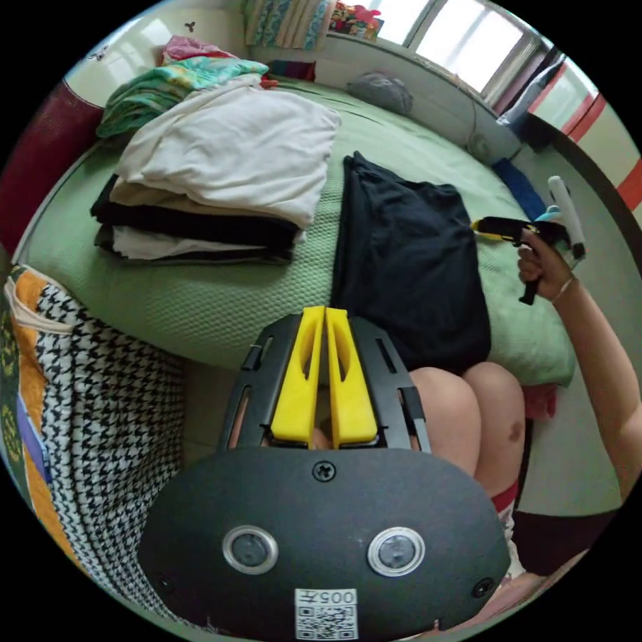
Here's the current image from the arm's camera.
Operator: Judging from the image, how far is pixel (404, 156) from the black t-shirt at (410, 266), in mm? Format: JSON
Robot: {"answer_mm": 487}
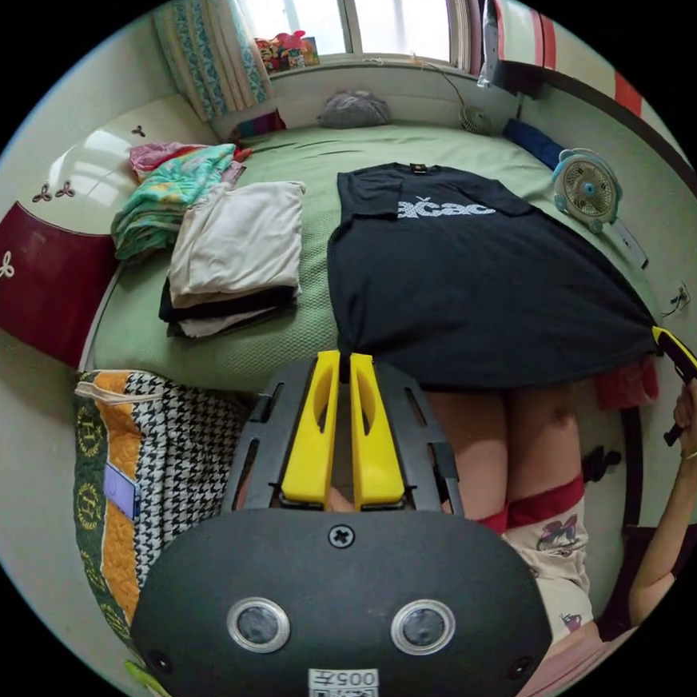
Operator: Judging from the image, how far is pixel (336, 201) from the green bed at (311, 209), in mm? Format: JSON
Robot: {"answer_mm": 82}
